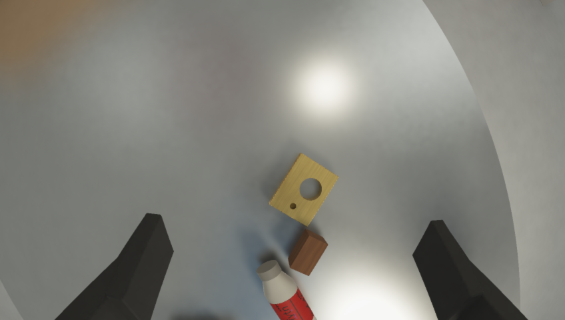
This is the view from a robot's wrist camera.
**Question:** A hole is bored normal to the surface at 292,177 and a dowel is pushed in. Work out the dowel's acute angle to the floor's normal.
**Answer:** 0°

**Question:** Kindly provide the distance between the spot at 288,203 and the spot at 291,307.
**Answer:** 0.14 metres

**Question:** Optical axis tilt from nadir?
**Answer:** 4°

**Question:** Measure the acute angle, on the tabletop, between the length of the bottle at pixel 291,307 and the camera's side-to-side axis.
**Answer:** 64°

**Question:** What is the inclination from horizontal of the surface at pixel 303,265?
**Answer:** 0°

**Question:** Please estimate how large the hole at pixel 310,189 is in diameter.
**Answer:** 0.03 metres

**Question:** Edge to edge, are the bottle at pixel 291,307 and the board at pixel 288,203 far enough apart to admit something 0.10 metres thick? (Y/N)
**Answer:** N

